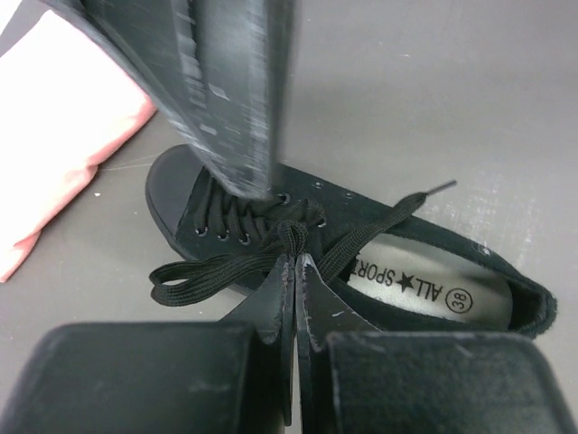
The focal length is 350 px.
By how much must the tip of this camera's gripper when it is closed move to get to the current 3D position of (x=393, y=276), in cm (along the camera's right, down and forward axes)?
(5.5, 1.4, 4.9)

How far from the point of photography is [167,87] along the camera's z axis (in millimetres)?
112

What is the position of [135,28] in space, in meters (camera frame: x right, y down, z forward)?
(-0.048, -0.058, 0.107)

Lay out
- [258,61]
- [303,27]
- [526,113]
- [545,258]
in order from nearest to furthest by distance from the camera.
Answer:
1. [258,61]
2. [545,258]
3. [526,113]
4. [303,27]

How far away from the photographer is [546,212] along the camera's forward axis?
0.20m

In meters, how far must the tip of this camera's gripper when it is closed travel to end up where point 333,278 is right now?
0.02

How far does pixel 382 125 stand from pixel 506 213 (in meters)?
0.10

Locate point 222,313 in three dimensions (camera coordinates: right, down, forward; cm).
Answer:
(-4.9, 6.6, 24.3)

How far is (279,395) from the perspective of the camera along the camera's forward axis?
62 millimetres

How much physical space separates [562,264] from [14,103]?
49.4 centimetres

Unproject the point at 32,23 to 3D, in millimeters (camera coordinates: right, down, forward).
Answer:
(-337, -250, 451)

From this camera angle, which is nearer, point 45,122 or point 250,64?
point 250,64

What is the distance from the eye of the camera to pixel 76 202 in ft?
1.05

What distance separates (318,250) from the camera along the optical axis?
157 millimetres

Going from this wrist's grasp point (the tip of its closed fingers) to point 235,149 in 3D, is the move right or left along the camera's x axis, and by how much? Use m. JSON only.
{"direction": "left", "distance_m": 0.020}

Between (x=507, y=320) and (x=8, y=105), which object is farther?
(x=8, y=105)

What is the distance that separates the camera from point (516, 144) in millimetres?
219

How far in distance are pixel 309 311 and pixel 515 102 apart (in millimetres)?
223

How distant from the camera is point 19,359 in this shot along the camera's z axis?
28.5 cm

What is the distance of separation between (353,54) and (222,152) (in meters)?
0.21

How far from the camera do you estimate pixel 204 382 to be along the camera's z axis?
31 mm

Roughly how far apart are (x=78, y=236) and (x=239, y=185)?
0.26m

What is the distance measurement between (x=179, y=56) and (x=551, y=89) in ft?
0.77

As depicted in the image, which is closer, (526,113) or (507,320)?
(507,320)

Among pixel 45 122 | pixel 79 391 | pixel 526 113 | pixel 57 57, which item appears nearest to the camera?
pixel 79 391

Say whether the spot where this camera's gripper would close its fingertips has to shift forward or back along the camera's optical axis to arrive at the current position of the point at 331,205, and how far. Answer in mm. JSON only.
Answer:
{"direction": "forward", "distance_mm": 35}

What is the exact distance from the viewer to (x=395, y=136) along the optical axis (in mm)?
246
